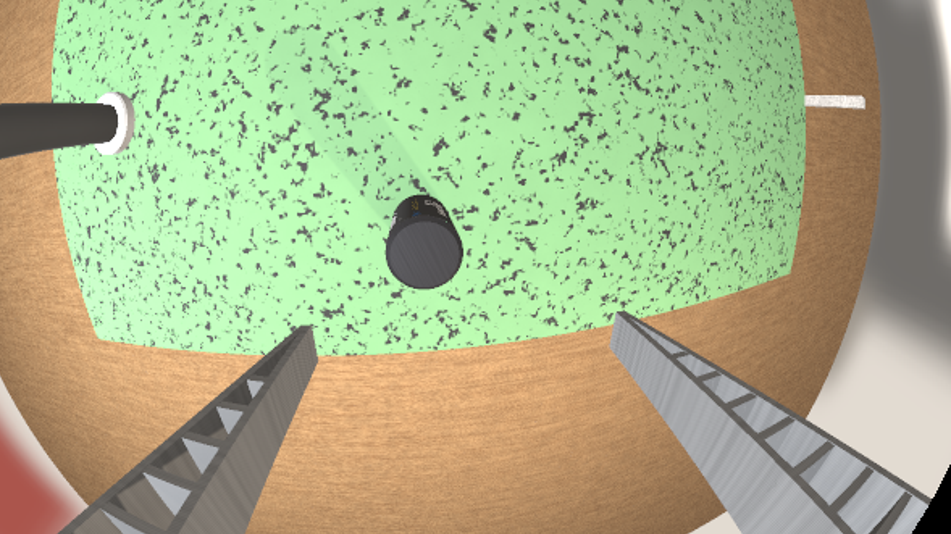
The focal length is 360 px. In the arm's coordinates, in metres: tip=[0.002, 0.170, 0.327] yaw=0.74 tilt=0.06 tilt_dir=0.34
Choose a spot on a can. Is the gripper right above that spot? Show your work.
Can: at (423, 244)
Going straight down, the gripper lands at: (425, 190)
Offset right in the image ≈ -0.008 m
Offset up in the image ≈ -0.027 m
Image right, in the arm's axes = (cos(yaw), sin(yaw)) = (cos(0.74), sin(0.74)) = (0.738, 0.674)
Image up, in the arm's axes = (-sin(yaw), cos(yaw)) = (-0.674, 0.738)
Move = offset right · image right + offset up · image up = -0.008 · (0.738, 0.674) + (-0.027) · (-0.674, 0.738) = (0.012, -0.025) m
New position = tip + move = (0.002, 0.170) + (0.012, -0.025) = (0.014, 0.145) m
Distance to move = √(0.012² + (-0.025)²) = 0.028 m
Lined up (within 0.02 m)? 0.028 ≥ 0.02, so no
